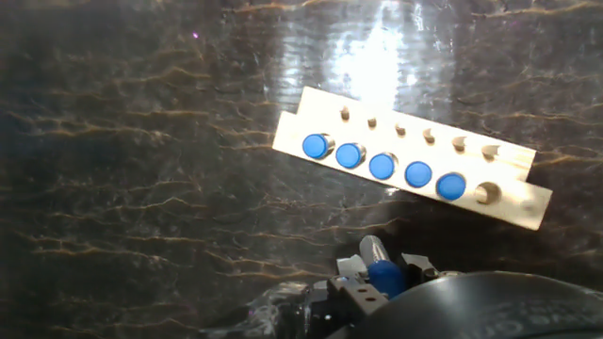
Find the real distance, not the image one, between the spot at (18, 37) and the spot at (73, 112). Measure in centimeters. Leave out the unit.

11.3

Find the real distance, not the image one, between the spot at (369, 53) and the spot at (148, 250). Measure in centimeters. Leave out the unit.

34.2

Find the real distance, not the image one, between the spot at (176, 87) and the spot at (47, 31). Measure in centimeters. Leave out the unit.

17.3

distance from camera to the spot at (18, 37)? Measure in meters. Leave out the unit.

0.510

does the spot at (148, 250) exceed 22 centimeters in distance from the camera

yes

